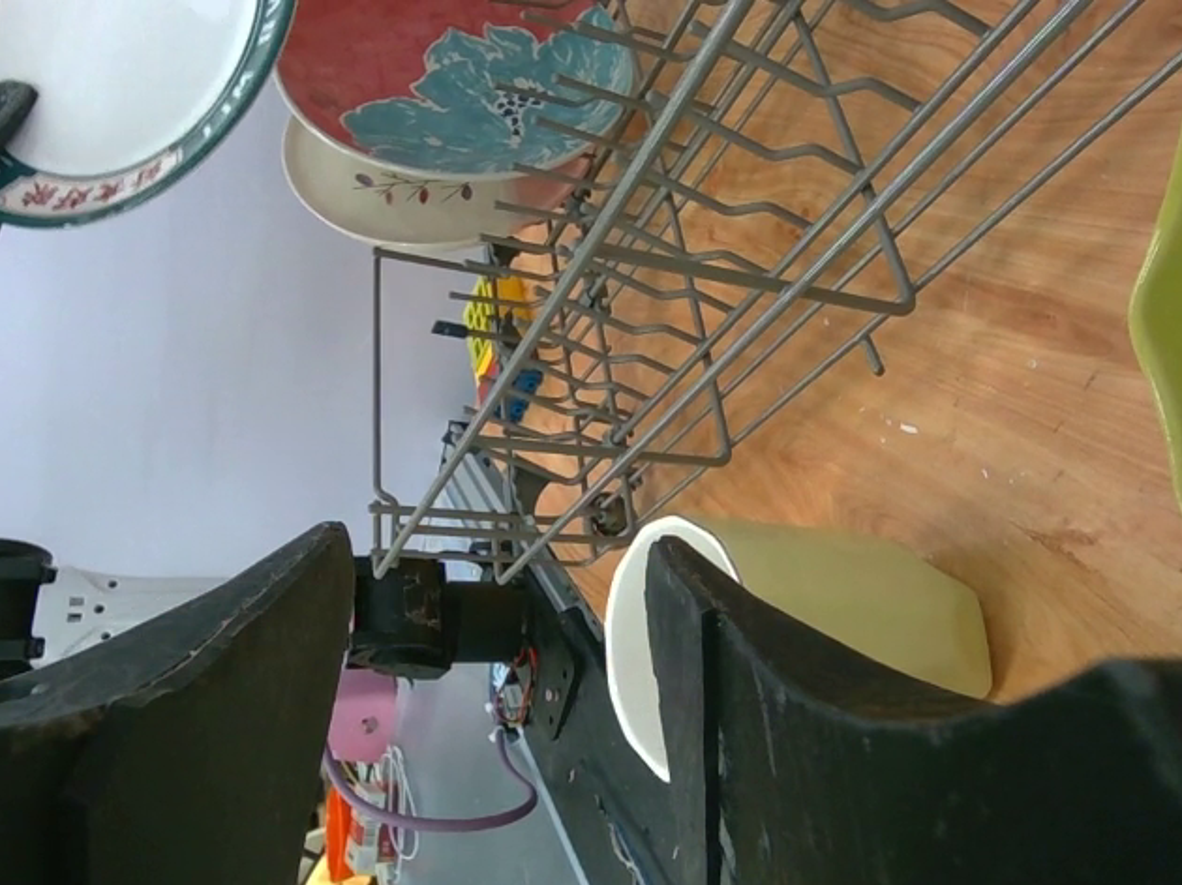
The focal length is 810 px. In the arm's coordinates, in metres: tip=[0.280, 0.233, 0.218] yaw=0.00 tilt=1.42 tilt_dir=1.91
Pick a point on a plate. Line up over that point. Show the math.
Plate: at (147, 70)
Where the gripper would land: (1164, 599)
Gap right in the image ≈ -0.176 m
Gap up in the image ≈ 0.230 m
Image right, in the arm's axes = (cos(yaw), sin(yaw)) = (cos(0.00), sin(0.00)) = (1.000, 0.000)
Image up, in the arm's axes = (-sin(yaw), cos(yaw)) = (0.000, 1.000)
Move = gap right × image right + gap up × image up = -0.176 × (1.000, 0.000) + 0.230 × (0.000, 1.000) = (-0.176, 0.230) m
Goal = tip + move = (0.280, 0.233) + (-0.176, 0.230) = (0.104, 0.463) m
Distance to move = √((-0.176)² + 0.230²) = 0.290 m
Lined up before the move (within 0.02 m)? 0.290 ≥ 0.02, so no
